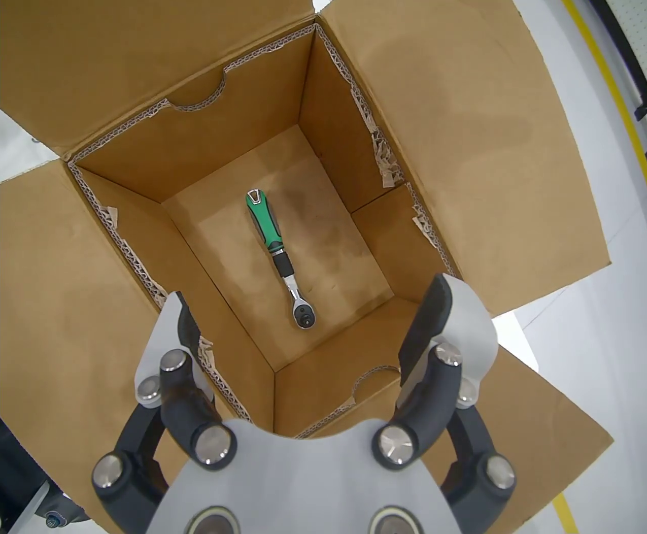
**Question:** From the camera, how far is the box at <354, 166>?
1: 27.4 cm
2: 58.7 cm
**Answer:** 1

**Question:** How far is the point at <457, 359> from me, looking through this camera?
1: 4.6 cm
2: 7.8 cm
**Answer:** 2

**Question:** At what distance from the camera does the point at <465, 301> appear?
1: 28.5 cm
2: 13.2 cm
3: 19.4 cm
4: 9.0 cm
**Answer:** 4

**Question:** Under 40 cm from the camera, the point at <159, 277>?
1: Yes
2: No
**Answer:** 1

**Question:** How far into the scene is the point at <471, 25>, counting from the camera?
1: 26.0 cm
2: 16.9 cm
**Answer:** 2

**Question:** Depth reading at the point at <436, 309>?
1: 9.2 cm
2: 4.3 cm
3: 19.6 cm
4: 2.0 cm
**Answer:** 1

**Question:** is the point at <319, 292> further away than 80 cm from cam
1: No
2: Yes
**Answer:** 1

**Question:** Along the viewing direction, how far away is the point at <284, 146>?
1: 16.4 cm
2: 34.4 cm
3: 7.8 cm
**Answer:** 2

